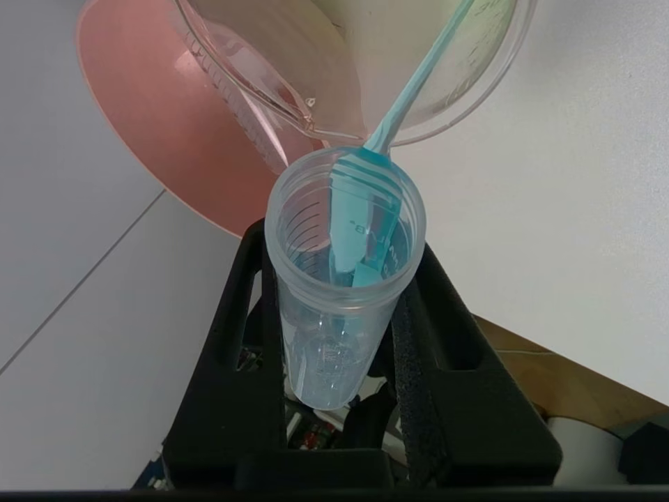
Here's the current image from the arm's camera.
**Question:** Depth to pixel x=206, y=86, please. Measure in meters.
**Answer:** Around 0.256 m.

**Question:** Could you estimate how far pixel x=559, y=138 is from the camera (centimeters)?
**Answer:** Around 21.0 cm.

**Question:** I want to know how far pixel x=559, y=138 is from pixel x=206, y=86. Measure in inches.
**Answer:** Around 7.4 in.

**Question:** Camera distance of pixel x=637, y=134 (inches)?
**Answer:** Around 7.5 in.

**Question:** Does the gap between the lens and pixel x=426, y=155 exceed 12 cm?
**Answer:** Yes.

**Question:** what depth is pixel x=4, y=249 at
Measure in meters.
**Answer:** Around 0.281 m.

